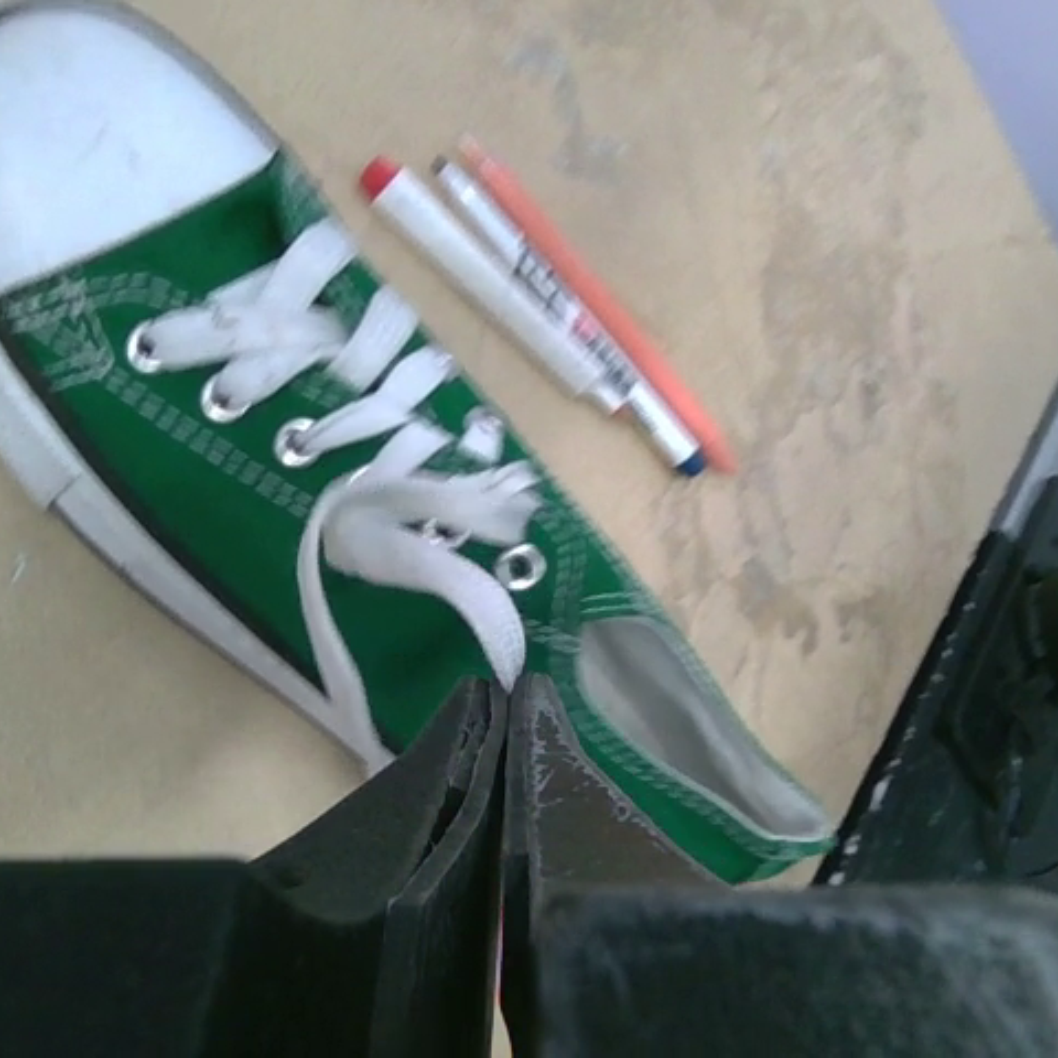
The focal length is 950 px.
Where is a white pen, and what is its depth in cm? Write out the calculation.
Location: (463, 188)
Opposite edges: (437, 159), (700, 471)
Apparent span = sqrt((700 - 437)^2 + (471 - 159)^2) = 408 px
True span: about 13.0 cm
Distance = focal length * true span / apparent span = 950 * 13.0 / 408 = 30.3 cm
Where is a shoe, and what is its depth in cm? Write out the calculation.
Location: (223, 406)
Opposite edges: (169, 612), (459, 375)
Apparent span = sqrt((459 - 169)^2 + (612 - 375)^2) = 375 px
True span: about 8.0 cm
Distance = focal length * true span / apparent span = 950 * 8.0 / 375 = 20.3 cm
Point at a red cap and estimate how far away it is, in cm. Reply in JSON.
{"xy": [378, 170], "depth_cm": 26.7}
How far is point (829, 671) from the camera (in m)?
0.36
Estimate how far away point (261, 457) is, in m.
0.19
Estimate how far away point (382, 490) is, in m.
0.18
